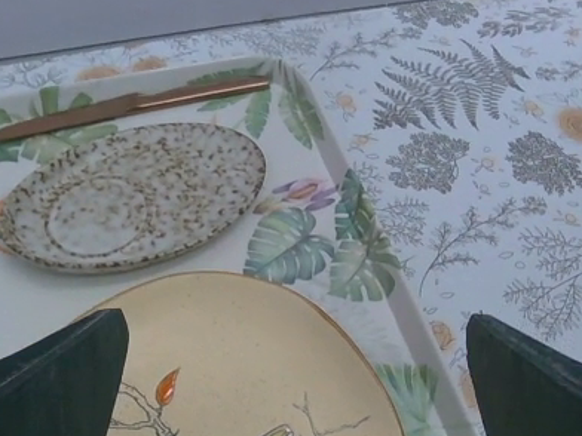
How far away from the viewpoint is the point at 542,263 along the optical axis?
391 millimetres

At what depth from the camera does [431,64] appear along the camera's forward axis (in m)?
0.507

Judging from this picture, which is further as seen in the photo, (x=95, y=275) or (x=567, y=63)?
(x=567, y=63)

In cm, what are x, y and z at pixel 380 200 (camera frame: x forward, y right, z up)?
(41.6, 6.4, 1.2)

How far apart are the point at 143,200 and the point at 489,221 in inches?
9.41

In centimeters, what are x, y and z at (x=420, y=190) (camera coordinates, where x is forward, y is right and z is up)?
(42.4, 9.4, 2.0)

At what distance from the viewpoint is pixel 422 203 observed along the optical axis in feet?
1.366

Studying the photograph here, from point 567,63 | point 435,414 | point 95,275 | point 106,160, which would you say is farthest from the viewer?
point 567,63

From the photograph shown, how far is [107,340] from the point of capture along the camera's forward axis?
0.139m

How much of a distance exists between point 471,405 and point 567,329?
86 mm

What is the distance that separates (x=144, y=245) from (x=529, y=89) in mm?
344

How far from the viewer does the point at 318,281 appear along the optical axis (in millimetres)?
366

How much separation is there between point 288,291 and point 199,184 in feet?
0.371

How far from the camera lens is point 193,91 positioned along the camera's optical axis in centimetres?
45.9

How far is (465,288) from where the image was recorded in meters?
0.377

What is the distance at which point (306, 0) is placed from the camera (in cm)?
55.4

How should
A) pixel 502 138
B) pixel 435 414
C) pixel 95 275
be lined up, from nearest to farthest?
pixel 435 414
pixel 95 275
pixel 502 138

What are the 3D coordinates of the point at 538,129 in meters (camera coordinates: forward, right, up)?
(0.467, 0.198, 0.071)

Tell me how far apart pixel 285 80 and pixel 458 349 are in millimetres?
250

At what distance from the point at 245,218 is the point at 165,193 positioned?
5.6cm

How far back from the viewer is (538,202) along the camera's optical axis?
42.3cm

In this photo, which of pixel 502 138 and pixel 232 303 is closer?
pixel 232 303

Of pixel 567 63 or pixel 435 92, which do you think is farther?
pixel 567 63
